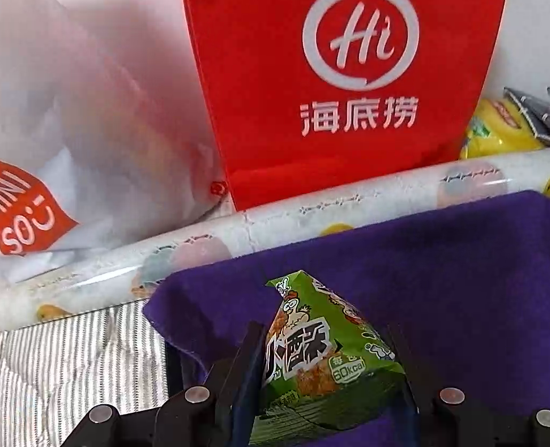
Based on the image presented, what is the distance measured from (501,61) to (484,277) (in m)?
0.311

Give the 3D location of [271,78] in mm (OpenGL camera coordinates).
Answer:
(-5, 101, -215)

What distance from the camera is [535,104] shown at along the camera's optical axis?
1.026ft

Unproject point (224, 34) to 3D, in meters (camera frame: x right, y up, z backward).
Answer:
(-0.036, 0.120, -0.185)

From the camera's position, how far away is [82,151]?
0.611ft

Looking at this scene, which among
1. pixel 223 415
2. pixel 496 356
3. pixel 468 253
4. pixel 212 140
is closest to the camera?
pixel 223 415

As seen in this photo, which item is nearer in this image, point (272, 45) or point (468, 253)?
point (272, 45)

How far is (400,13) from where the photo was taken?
0.595ft

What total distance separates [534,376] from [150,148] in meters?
0.333

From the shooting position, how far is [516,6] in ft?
0.856

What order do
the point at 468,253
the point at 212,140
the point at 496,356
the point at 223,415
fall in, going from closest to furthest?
1. the point at 223,415
2. the point at 496,356
3. the point at 468,253
4. the point at 212,140

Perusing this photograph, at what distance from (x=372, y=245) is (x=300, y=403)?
0.175 m

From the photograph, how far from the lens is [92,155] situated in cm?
19.4

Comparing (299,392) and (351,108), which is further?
(351,108)

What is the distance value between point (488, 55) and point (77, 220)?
1.123 ft

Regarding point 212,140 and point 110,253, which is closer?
point 110,253

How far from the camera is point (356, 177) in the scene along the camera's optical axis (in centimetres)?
28.3

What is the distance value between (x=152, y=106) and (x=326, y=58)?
0.146 meters

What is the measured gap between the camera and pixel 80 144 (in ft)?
0.602

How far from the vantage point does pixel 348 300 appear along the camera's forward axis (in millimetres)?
227

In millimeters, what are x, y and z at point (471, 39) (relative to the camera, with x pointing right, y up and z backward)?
(143, 147, -192)

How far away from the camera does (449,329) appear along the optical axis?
7.81 inches

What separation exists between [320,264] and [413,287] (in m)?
0.072
